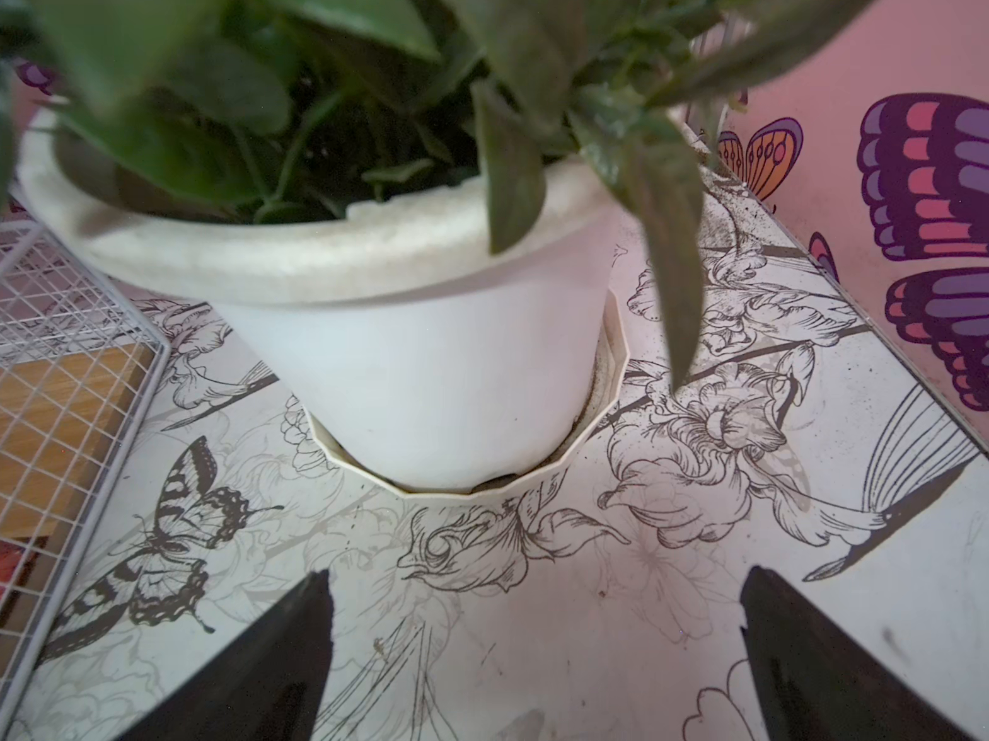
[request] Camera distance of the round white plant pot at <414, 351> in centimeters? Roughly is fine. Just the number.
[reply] 10
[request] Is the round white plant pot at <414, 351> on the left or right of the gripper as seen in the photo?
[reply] left
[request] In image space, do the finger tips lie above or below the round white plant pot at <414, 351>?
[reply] below
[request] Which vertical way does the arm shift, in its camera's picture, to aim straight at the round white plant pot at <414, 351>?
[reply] up
